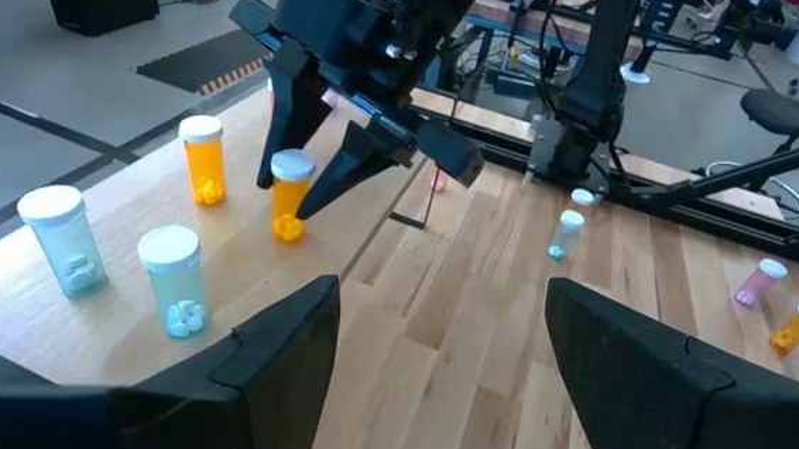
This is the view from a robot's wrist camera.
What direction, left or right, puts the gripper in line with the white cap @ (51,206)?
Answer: Left.
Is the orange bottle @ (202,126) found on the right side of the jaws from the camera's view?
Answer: No.
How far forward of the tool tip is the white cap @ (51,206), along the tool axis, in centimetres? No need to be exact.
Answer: 12 centimetres.
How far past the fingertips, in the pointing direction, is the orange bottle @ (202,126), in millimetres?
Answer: 210 millimetres.
